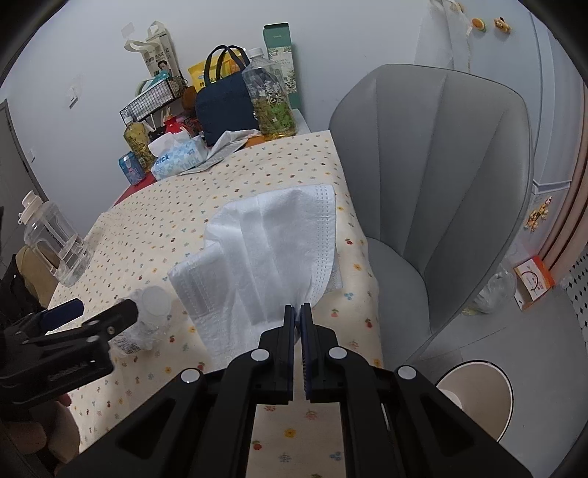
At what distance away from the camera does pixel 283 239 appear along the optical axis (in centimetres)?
12.0

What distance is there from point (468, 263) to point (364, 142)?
347 millimetres

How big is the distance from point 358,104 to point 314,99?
0.426 m

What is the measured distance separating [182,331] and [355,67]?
0.982 meters

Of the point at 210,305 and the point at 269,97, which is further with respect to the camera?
the point at 269,97

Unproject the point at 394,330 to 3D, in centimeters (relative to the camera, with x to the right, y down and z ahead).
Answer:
(21.2, 16.4, 42.3)

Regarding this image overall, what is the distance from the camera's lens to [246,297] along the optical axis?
0.408 ft

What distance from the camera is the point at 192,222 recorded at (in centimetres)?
30.9

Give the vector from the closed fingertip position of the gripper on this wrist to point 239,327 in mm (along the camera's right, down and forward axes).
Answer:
(-34, 9, 0)

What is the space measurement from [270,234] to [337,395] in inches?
3.29

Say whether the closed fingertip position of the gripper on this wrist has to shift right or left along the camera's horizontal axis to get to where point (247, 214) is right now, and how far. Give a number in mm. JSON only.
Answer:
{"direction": "left", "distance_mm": 26}

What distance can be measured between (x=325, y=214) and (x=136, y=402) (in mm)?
235

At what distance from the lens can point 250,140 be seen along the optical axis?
52.2cm

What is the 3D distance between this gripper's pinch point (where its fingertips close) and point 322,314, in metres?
0.049

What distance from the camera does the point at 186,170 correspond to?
47.4 cm

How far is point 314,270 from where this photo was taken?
0.126m

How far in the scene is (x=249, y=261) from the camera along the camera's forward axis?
120 millimetres

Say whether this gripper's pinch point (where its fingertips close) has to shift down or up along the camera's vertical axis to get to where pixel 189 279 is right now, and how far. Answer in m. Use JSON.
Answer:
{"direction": "up", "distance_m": 0.021}

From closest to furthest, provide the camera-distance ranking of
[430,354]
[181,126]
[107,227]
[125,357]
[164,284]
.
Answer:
[125,357] → [164,284] → [107,227] → [181,126] → [430,354]

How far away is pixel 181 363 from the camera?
0.165m

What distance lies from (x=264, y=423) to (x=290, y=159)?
376mm

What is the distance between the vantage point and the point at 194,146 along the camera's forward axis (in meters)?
0.450

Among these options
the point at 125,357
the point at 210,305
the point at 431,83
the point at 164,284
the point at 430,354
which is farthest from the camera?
the point at 430,354

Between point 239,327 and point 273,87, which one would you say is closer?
point 239,327

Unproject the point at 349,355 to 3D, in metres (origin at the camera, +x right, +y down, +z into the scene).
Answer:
(0.020, 0.037, 0.074)

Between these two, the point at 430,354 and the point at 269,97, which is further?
the point at 430,354

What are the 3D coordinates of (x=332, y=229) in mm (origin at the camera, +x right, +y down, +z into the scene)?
(21, -13, 124)
